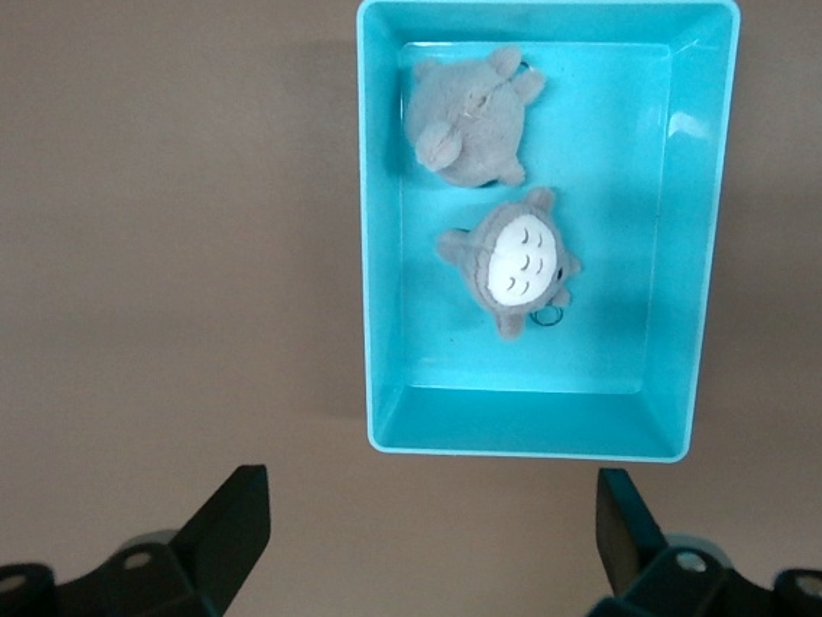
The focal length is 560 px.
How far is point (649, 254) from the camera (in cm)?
48.2
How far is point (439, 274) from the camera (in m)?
0.49
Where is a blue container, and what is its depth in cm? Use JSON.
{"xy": [625, 129], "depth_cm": 46.0}
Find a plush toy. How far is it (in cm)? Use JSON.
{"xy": [465, 115], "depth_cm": 39.9}
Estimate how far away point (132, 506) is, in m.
0.56
